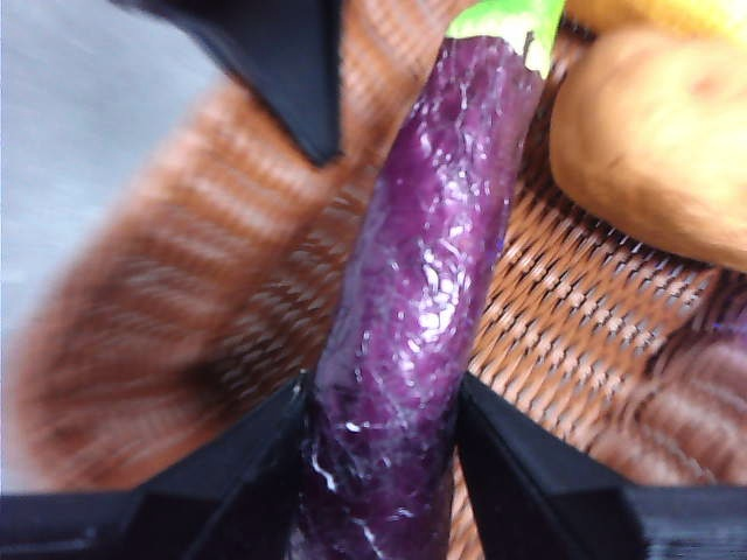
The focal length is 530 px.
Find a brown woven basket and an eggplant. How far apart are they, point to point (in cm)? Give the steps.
Brown woven basket: at (199, 302), depth ≈ 20.2 cm
Eggplant: at (377, 452), depth ≈ 9.5 cm
Difference in the image plane ≈ 7.2 cm
Depth difference = 20.2 − 9.5 = 10.7 cm
Straight-line distance = √(difference in the image plane² + depth difference²) = √(7.2² + 10.7²) = 12.9 cm
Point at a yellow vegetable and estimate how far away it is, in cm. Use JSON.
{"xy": [649, 123], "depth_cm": 16.0}
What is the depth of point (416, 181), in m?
0.107
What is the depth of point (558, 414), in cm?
19.5
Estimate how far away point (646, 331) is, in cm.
19.6
